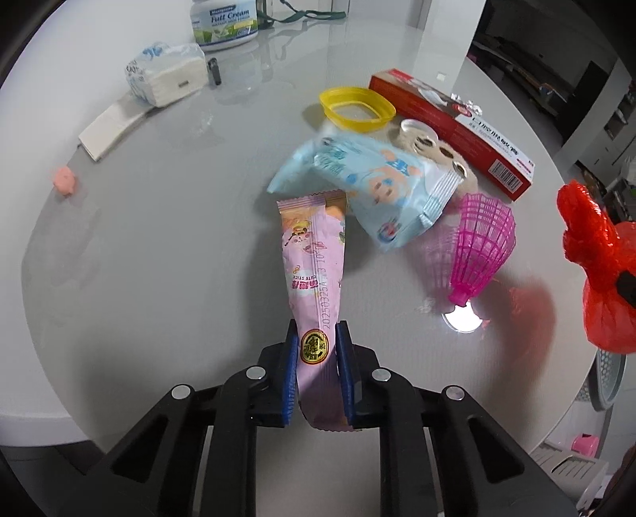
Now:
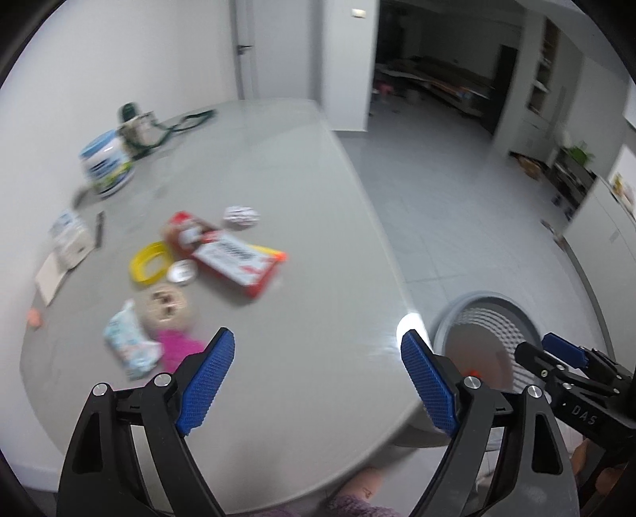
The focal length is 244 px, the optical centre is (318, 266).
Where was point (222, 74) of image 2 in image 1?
out of view
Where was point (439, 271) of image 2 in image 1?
hidden
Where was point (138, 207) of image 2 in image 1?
[284, 58]
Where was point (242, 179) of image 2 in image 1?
[431, 76]
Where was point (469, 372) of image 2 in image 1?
hidden
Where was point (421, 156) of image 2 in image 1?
hidden
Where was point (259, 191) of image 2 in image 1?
[458, 95]
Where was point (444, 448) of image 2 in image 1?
hidden
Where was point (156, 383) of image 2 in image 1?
on the gripper
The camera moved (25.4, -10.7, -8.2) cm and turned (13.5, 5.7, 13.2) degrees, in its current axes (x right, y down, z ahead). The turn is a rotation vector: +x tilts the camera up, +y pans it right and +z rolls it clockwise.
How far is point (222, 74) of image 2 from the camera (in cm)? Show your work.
Match in image 1: out of view, so can't triangulate
Depth by eye ≈ 147.6 cm
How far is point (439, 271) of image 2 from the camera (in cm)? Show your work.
Match in image 1: hidden, so can't triangulate
Depth by eye ≈ 124.6 cm
